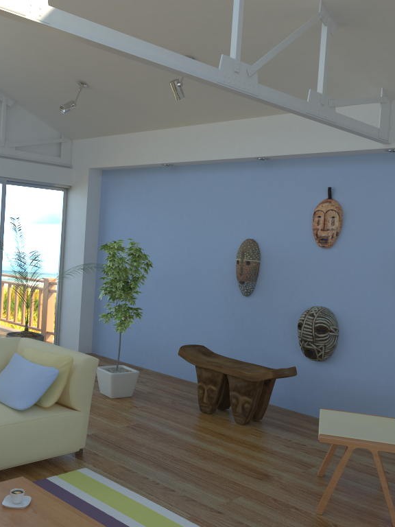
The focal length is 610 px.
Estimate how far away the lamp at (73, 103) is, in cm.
586.3
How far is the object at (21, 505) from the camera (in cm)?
269.2
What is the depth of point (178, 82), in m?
4.804
